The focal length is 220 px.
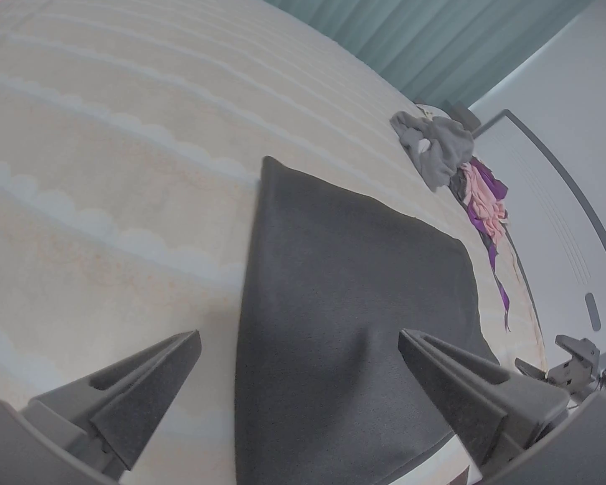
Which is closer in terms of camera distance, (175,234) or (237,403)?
(237,403)

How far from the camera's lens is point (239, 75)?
8.31 inches

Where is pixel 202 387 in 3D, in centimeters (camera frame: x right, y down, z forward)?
(-4.7, 6.8, 8.6)

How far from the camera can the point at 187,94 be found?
0.156 meters

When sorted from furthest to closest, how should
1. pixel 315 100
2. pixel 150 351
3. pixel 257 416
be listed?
pixel 315 100 > pixel 257 416 > pixel 150 351

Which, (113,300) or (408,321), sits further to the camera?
(408,321)

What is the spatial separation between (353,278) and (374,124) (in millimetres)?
355

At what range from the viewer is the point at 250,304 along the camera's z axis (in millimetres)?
114

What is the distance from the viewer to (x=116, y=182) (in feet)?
0.326

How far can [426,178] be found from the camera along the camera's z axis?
0.374 m

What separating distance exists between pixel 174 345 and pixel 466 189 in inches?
26.89

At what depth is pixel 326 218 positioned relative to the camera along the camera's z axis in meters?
0.158

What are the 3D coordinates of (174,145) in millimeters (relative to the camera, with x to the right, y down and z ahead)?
(-91, -68, 130)

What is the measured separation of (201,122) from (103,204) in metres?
0.102

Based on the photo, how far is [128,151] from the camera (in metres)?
0.110

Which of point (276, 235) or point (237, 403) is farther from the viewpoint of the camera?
point (276, 235)

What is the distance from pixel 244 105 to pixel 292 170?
96 mm

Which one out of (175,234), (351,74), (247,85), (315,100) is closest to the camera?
(175,234)

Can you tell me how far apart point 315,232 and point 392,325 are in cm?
8.9

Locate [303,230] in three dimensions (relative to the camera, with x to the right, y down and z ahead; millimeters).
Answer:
(1, -8, 144)

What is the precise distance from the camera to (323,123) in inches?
10.16

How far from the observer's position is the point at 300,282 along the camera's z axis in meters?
0.126

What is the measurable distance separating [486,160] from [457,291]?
1324 mm
